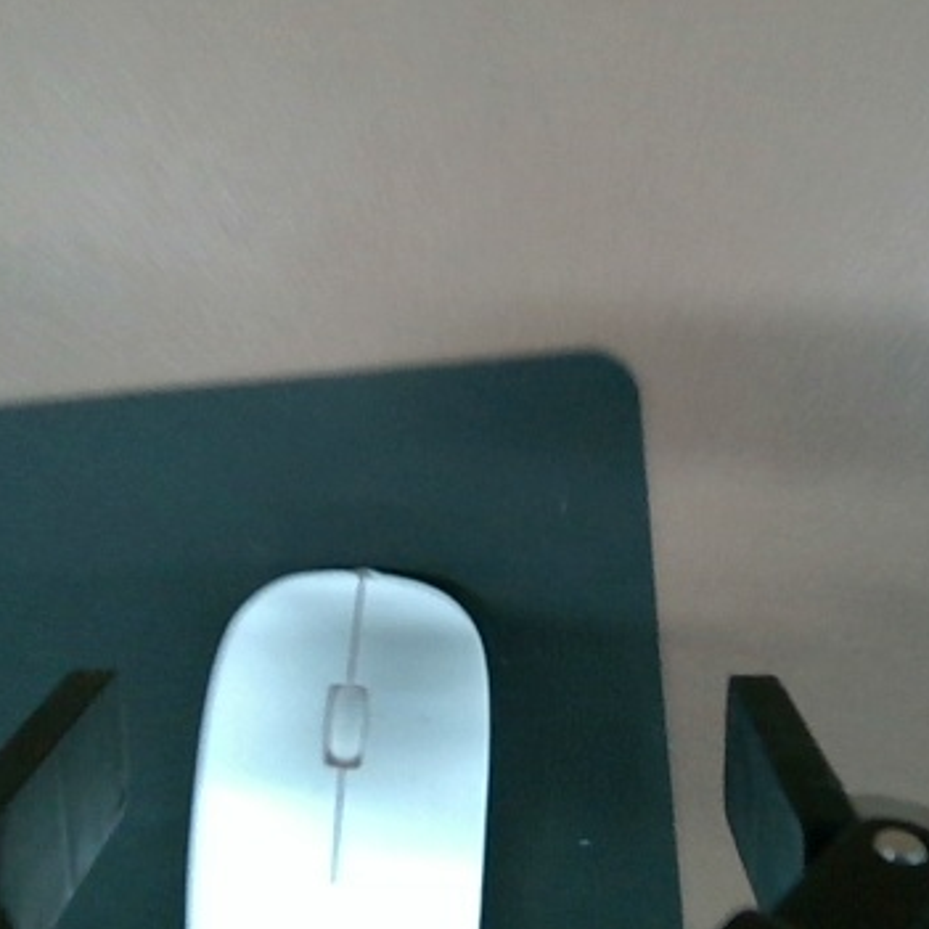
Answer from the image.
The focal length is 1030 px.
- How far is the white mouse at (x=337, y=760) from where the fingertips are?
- 3.6cm from the fingertips.
